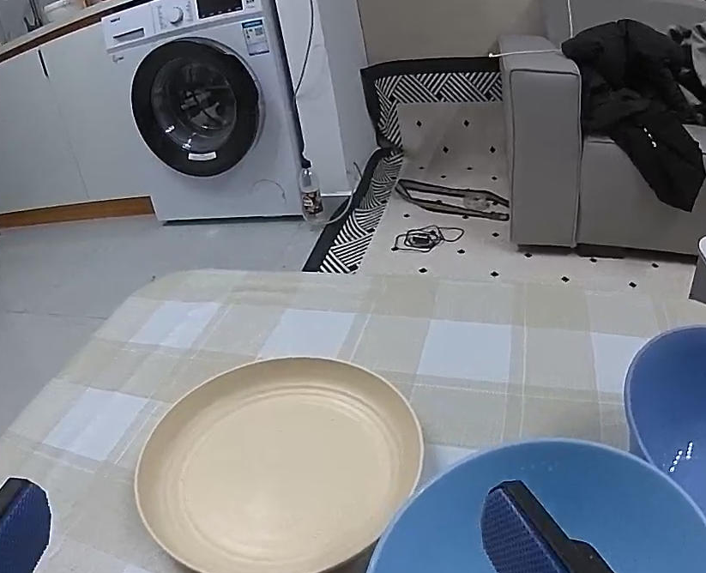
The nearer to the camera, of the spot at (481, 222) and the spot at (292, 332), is the spot at (292, 332).
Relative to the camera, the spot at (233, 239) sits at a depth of 2.06 m.
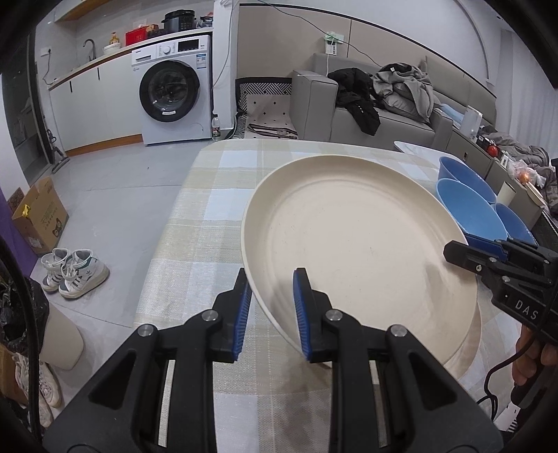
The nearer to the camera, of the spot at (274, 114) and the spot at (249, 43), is the spot at (249, 43).
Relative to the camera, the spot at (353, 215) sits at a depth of 0.17 m.
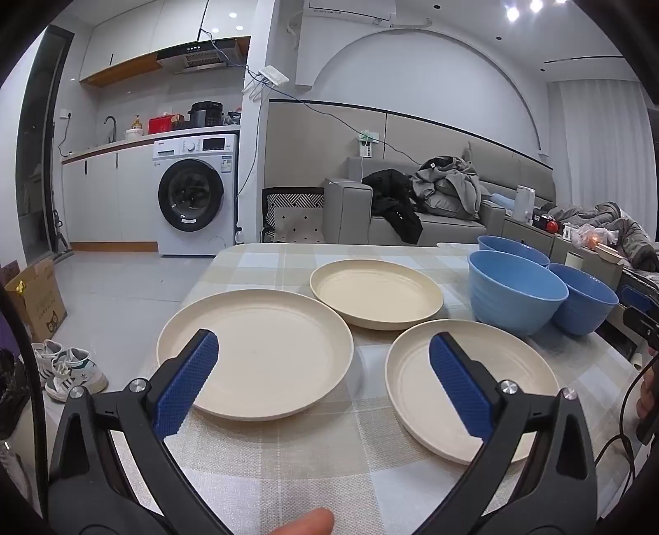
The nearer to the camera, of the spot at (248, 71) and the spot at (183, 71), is the spot at (248, 71).
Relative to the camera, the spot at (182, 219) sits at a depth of 1.77 m.
